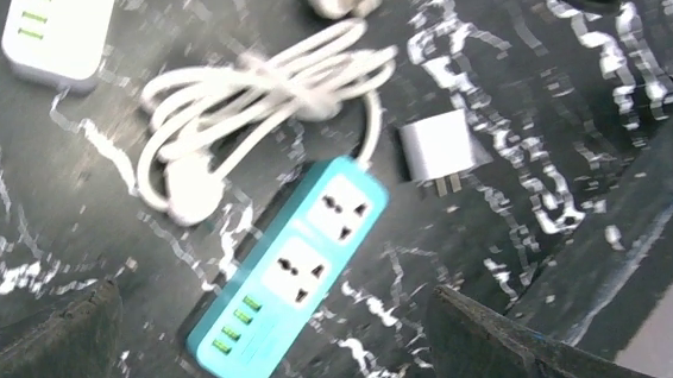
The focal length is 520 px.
### Suppose the picture is drawn on a screen starting at its top row. Which shows up first, the plug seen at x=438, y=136 or the teal power strip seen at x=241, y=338?
the plug

### If I drag the plug straight away from the teal power strip, which way does it move in the image, left or right?
right

### To reach the plug from the image centre, should the gripper move away from or towards the image's left edge?
away from

